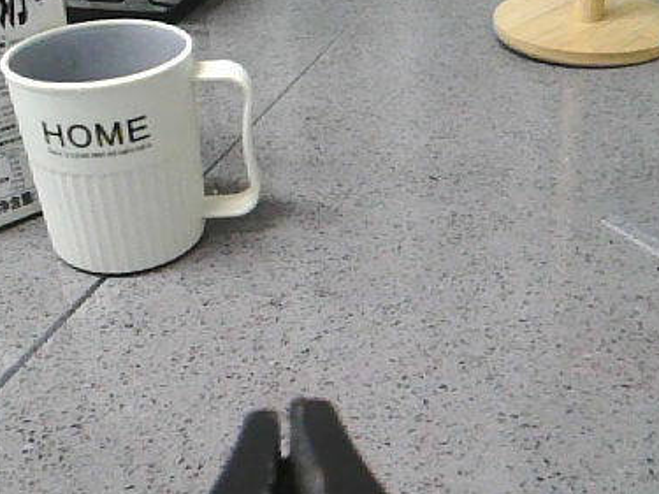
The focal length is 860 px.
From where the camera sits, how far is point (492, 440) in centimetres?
29.4

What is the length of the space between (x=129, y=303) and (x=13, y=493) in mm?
106

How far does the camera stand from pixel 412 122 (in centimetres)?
51.5

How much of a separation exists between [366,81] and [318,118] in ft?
0.206

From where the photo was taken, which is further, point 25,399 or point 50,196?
point 50,196

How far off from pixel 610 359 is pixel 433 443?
8.1 centimetres

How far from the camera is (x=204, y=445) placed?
29.8 cm

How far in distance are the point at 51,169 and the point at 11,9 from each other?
87 millimetres

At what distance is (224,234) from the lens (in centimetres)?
41.5

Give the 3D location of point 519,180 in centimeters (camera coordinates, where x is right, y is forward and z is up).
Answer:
(9.7, 44.7, 3.4)

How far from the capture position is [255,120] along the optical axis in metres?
0.532

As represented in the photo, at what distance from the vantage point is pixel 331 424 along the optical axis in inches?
4.20

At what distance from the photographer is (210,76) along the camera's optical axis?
0.368 meters

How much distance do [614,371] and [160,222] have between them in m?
0.196

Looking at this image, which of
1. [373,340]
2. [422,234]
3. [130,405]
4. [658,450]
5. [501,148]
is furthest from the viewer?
[501,148]

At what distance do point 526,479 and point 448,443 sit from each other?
2.8 centimetres

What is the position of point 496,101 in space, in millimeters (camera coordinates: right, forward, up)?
(103, 536, 90)

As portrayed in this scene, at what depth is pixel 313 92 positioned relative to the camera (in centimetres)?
56.3

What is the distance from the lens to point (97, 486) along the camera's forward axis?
0.284 m

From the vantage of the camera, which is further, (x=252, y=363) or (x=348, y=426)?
(x=252, y=363)

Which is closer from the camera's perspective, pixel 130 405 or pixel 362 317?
pixel 130 405

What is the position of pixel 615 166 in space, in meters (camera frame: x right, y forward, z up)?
(0.149, 0.455, 0.042)

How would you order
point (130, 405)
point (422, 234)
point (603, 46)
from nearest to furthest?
point (130, 405) → point (422, 234) → point (603, 46)
